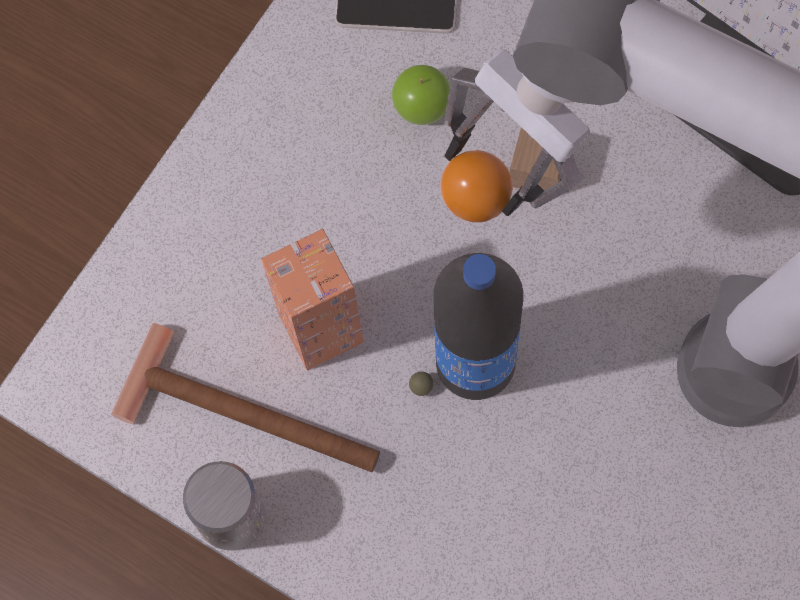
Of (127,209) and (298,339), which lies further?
(127,209)

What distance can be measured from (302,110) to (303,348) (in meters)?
0.322

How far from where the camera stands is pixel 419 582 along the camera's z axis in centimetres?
185.4

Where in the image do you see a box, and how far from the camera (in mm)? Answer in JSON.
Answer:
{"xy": [314, 298], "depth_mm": 1750}

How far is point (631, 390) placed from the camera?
1.912 meters

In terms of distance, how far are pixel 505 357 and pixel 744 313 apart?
24.6 cm

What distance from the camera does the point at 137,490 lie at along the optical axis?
1894mm

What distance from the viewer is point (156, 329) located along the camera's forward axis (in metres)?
1.922

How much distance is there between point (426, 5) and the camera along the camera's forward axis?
2055 mm

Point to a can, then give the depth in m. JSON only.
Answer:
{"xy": [224, 505], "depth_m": 1.774}

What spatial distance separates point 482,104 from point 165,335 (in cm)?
52.4

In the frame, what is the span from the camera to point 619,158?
199.7 cm

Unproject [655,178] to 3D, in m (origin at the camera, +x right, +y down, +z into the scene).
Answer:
(0.290, -0.138, 1.988)

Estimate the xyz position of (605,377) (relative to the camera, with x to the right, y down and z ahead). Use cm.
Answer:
(22.5, 8.5, 191.7)

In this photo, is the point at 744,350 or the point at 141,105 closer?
the point at 744,350

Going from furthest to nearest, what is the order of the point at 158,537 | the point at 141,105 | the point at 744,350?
the point at 141,105 > the point at 158,537 > the point at 744,350

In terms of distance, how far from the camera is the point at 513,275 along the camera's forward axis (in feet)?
5.574

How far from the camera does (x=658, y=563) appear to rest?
6.079ft

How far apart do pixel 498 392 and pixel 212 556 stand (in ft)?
3.249
